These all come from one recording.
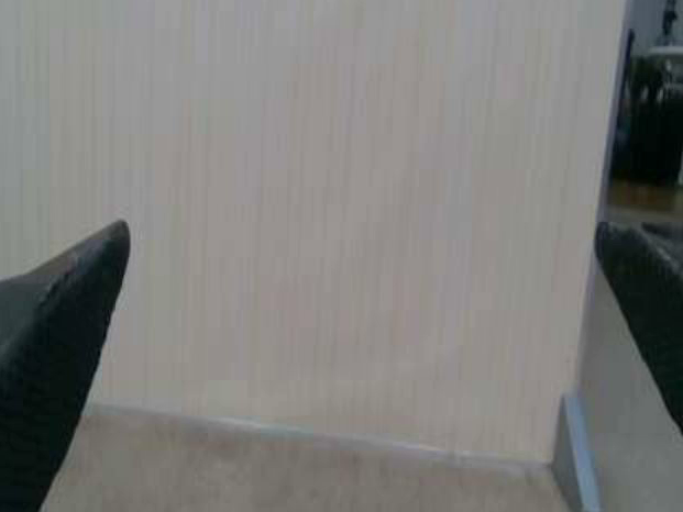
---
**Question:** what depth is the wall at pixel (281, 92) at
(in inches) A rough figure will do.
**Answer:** 32 in

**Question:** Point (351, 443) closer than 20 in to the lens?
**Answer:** No

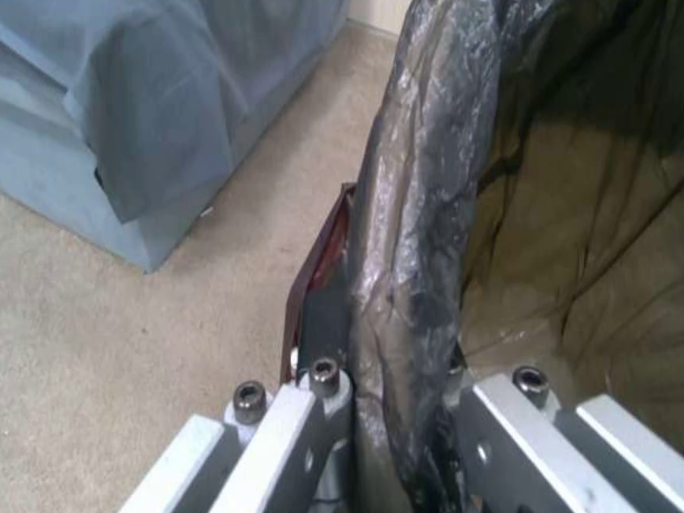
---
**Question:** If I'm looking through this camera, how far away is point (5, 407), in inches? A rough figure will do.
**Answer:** 16 in

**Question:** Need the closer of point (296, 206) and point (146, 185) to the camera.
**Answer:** Point (146, 185)

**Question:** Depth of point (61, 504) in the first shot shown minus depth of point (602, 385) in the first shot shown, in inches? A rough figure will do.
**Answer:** -19 in

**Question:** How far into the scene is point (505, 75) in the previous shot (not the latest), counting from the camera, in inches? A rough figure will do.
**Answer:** 31 in

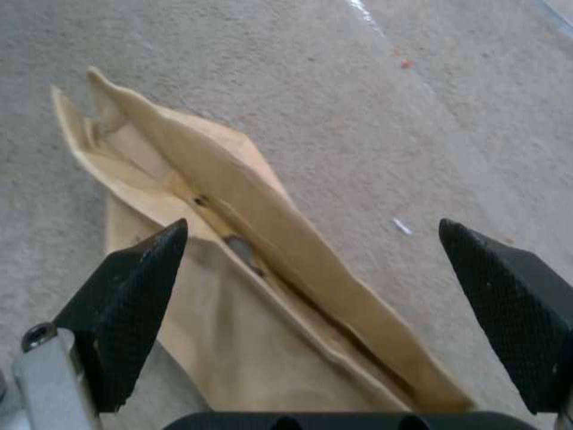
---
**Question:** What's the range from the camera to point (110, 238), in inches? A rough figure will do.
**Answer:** 6 in

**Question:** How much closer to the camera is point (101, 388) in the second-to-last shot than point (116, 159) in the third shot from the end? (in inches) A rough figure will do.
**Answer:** 17 in

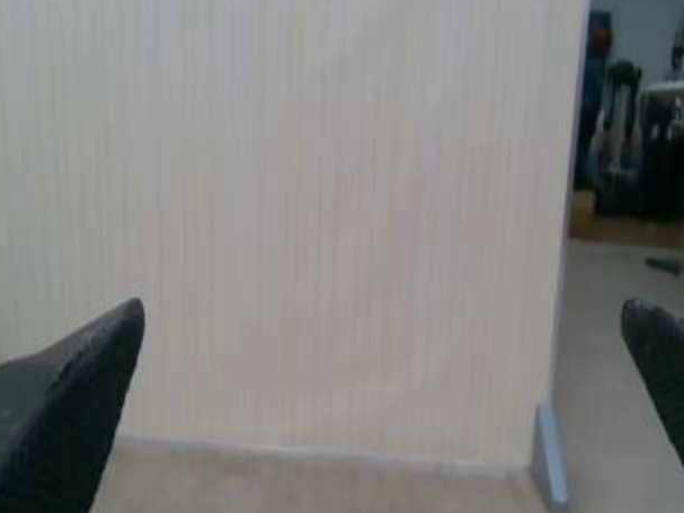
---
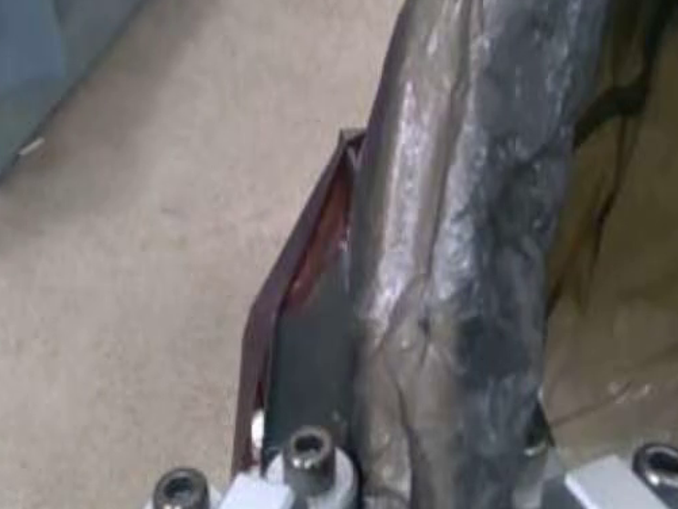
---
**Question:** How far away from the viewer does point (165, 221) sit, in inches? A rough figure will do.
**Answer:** 22 in

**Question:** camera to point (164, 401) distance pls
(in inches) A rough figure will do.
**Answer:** 19 in

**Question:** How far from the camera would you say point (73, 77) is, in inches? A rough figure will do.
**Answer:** 24 in

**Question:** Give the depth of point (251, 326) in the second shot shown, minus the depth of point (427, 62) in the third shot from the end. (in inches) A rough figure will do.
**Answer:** 7 in

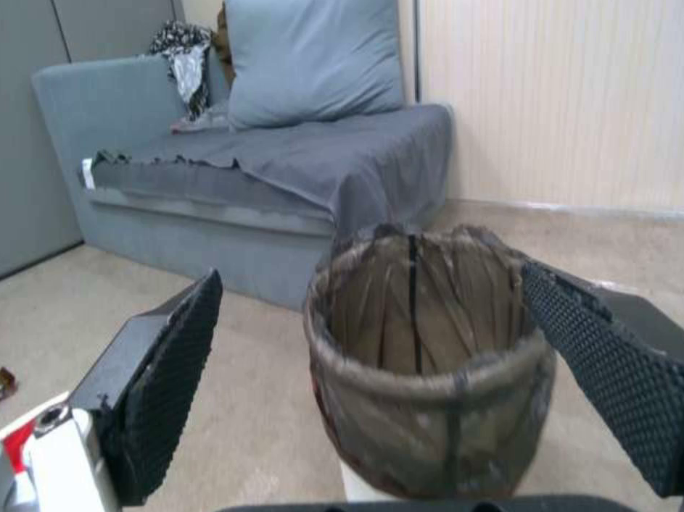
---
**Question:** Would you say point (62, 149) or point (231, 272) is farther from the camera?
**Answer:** Point (62, 149)

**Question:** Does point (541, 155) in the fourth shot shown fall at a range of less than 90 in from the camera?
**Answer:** Yes

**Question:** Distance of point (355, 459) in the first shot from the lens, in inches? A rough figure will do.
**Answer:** 36 in

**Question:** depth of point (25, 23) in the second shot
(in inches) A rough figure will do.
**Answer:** 11 in

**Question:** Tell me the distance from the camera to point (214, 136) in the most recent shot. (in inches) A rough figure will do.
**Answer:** 49 in

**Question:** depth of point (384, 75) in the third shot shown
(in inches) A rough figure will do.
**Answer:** 12 in

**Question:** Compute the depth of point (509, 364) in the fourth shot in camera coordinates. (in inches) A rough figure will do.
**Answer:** 40 in

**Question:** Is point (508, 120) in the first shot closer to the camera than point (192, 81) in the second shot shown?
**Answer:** No

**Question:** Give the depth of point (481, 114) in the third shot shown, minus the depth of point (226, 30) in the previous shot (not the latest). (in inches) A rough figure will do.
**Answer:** -16 in

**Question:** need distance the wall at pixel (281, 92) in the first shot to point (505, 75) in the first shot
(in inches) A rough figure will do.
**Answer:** 13 in

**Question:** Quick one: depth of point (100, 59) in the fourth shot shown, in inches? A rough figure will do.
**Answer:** 38 in

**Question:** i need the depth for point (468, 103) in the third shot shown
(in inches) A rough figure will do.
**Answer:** 12 in

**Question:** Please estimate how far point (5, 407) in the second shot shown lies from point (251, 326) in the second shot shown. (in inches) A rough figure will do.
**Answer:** 11 in

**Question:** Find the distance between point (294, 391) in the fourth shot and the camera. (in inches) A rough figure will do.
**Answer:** 41 in

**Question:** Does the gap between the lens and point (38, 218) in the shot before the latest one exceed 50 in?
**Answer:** No

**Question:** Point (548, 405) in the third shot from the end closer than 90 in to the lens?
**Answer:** Yes

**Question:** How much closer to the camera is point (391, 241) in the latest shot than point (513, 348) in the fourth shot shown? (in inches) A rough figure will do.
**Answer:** 22 in

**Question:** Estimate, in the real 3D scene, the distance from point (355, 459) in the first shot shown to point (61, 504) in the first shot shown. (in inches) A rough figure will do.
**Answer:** 18 in

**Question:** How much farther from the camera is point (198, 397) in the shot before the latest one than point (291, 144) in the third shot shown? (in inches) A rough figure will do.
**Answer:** 10 in

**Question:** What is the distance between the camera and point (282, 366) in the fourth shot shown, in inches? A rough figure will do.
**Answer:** 41 in

